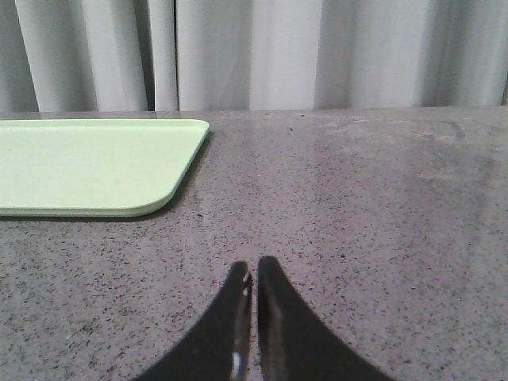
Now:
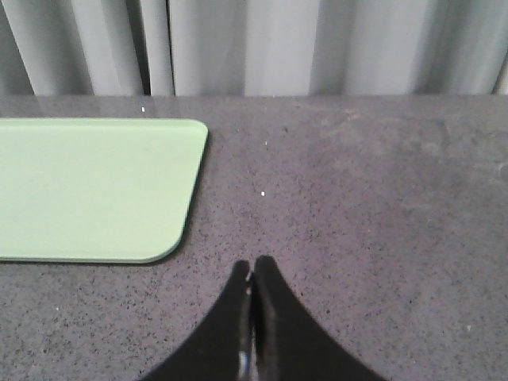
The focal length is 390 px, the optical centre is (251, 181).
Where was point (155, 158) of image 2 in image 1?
[152, 147]
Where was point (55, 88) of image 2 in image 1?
[60, 107]
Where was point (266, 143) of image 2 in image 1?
[270, 137]
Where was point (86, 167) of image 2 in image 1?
[79, 152]
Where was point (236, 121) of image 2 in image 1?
[239, 124]
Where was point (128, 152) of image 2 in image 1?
[124, 143]
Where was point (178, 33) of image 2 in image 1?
[184, 47]
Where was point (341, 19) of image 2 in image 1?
[343, 32]
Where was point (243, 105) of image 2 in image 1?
[246, 116]
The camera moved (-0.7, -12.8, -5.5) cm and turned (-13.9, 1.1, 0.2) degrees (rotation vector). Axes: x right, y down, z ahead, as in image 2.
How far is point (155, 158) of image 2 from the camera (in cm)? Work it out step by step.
Match in image 1: (152, 147)
Lens distortion: small
Without the rotation = (152, 147) rotated by (13.9, -1.1, -0.2) degrees = (138, 48)
Disparity in y = 48 - 158 = -110 px
Pixels from centre = 48 - 181 = -133 px
Depth = (focal length * move down - pixels from centre * move ahead) / disparity = (390 * (-12.8) - (-133) * (-5.5)) / (-110) = (-4992 - 731.5) / (-110) = -5723.5 / (-110) = 52.0 cm
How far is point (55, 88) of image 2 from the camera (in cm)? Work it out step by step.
Match in image 1: (60, 107)
Lens distortion: small
Without the rotation = (60, 107) rotated by (13.9, -1.1, -0.2) degrees = (34, 1)
Disparity in y = 1 - 88 = -87 px
Pixels from centre = 1 - 181 = -180 px
Depth = (focal length * move down - pixels from centre * move ahead) / disparity = (390 * (-12.8) - (-180) * (-5.5)) / (-87) = (-4992 - 990) / (-87) = -5982 / (-87) = 68.8 cm
